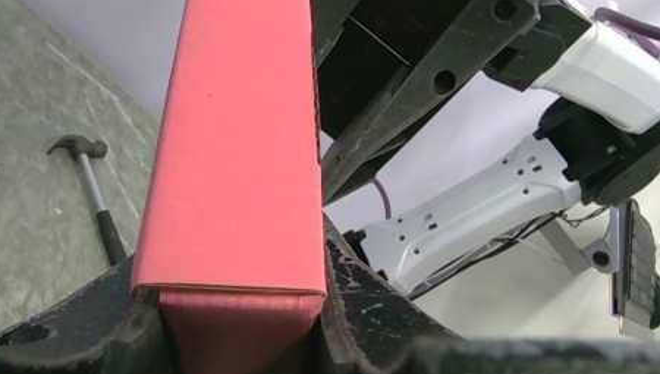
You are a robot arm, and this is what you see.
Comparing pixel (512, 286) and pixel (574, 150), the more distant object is pixel (512, 286).
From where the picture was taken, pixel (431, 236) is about 57.4 centimeters away.
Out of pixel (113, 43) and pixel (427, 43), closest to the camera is pixel (427, 43).
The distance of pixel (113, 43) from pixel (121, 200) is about 26.1 centimeters.
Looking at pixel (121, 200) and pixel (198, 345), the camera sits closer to pixel (198, 345).
